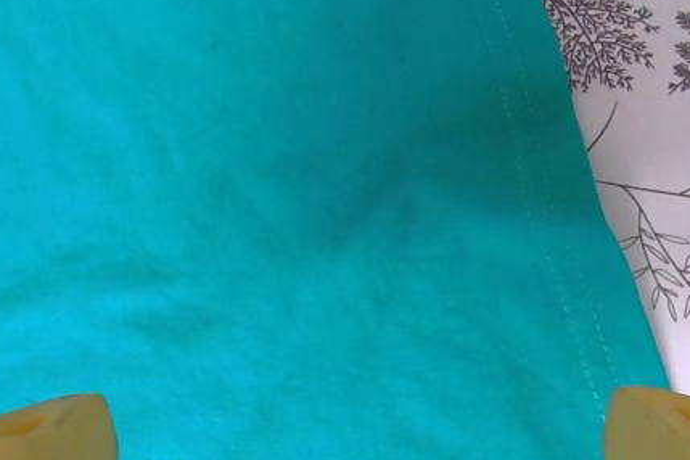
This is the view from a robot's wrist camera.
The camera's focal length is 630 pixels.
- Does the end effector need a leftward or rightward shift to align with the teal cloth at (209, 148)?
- left
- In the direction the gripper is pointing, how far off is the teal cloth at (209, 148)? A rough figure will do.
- 12 centimeters
